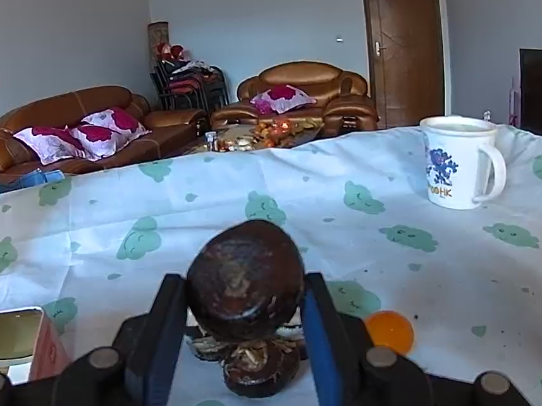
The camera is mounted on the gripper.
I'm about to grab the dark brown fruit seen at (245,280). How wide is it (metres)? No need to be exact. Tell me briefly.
Approximately 0.04 m.
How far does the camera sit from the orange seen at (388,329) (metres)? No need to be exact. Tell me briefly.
Looks like 0.20 m.
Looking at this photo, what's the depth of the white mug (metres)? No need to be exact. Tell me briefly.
Somewhere near 0.38 m.
